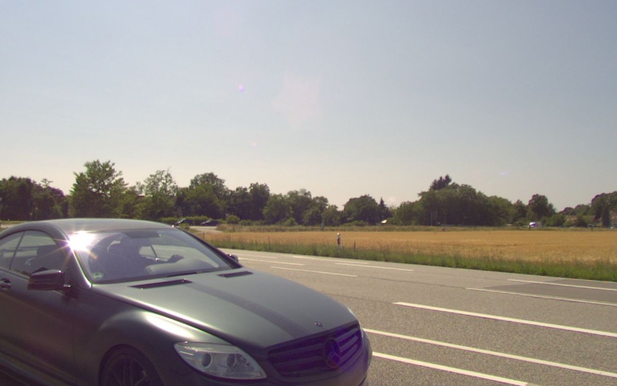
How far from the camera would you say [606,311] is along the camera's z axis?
867 centimetres

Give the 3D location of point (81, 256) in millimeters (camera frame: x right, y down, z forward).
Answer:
(-2666, 724, 5800)

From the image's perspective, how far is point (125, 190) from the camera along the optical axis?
174 ft

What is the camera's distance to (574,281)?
15263 mm

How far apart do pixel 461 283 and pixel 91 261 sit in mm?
9645

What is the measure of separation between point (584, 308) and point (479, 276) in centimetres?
678

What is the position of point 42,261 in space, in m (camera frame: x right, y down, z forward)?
(-3.01, 0.75, 5.56)

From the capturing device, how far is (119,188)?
51.1 metres

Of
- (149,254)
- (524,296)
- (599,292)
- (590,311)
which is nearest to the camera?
(149,254)

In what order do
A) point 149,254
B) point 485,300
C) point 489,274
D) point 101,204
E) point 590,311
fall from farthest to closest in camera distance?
point 101,204 > point 489,274 > point 485,300 > point 590,311 > point 149,254

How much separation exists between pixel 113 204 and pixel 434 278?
45.4 metres

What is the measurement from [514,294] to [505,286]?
1.97m

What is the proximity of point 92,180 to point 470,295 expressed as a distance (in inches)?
1871

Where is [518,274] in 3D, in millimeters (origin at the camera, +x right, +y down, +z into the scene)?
(6766, 2589, 17297)

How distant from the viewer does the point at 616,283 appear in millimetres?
15090

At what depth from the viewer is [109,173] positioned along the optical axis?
50795 millimetres

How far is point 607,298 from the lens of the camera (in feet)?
34.9

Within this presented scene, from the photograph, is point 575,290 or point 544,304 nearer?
point 544,304

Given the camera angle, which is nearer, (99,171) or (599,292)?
(599,292)

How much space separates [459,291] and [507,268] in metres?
7.80

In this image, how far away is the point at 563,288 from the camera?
12.7m

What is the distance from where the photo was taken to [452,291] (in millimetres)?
10848

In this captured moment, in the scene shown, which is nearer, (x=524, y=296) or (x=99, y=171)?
(x=524, y=296)
